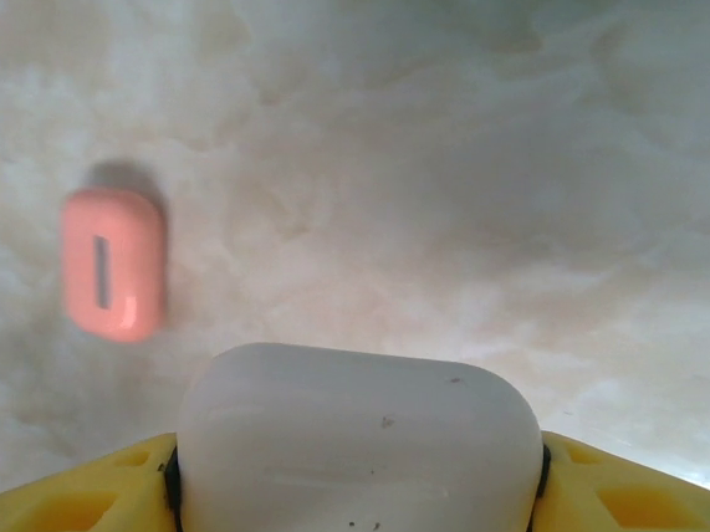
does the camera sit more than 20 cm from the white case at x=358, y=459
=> No
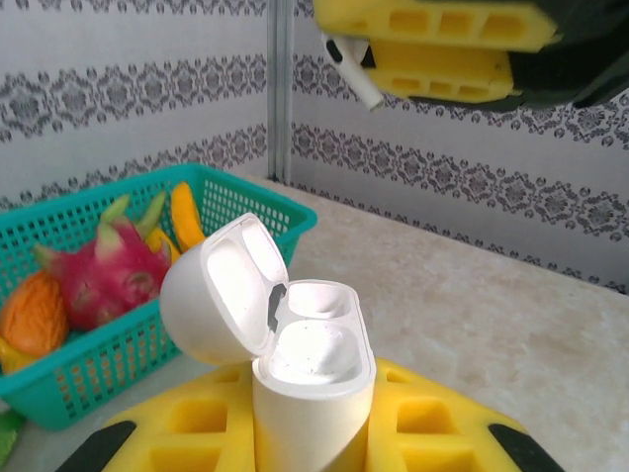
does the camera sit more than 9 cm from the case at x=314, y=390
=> No
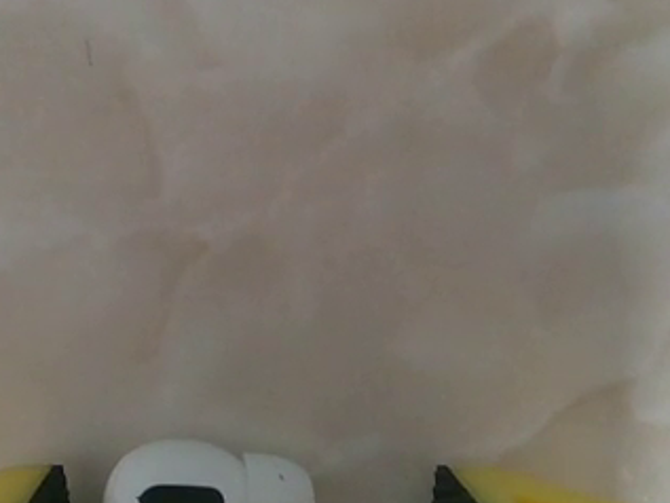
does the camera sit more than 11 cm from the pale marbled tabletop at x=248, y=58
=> No
